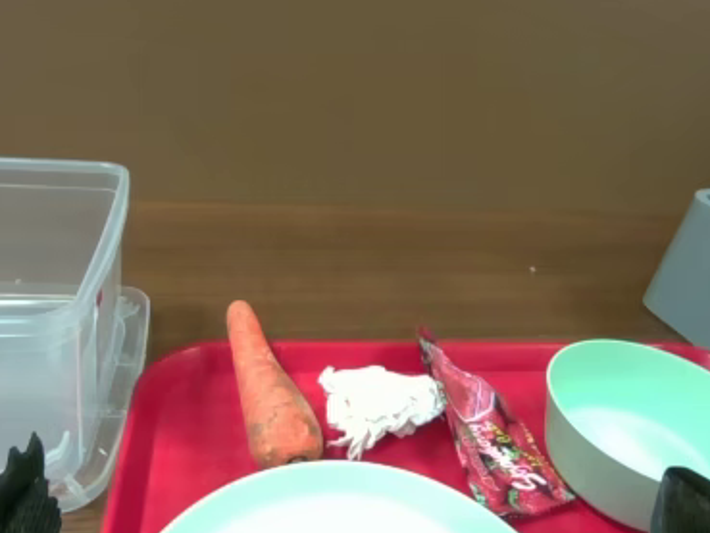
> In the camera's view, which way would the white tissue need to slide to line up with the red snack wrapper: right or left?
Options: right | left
right
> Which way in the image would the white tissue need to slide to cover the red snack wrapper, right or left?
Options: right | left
right
